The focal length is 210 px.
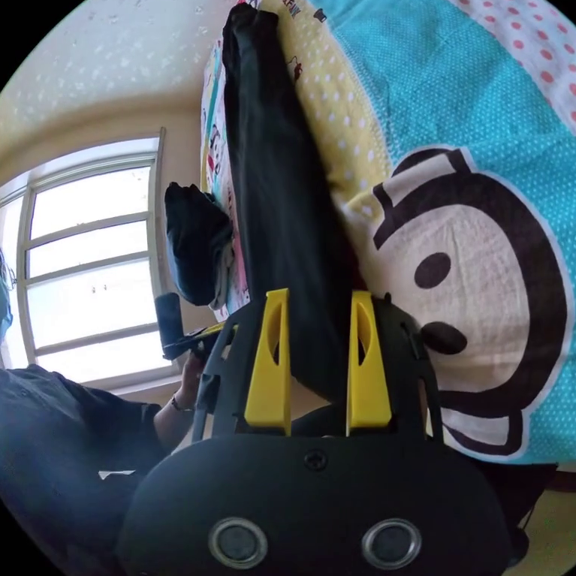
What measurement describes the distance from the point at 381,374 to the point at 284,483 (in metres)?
0.05

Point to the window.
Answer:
[82, 275]

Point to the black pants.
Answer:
(278, 193)

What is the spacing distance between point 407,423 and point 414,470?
18 mm

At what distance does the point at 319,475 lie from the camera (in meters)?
0.04

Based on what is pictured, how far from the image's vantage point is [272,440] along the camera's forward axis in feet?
0.15

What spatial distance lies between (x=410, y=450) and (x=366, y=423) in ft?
0.06

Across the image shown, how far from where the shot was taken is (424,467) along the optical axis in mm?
34

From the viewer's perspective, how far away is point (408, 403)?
2.22 inches

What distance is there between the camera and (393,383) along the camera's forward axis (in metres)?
0.06

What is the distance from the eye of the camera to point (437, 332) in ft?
0.25

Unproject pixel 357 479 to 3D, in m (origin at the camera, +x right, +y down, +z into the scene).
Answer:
(0.015, 0.046, 0.036)

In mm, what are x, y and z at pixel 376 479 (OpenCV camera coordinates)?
(20, 46, 35)

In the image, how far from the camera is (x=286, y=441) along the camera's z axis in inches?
1.83

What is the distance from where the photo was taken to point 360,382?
0.216 ft
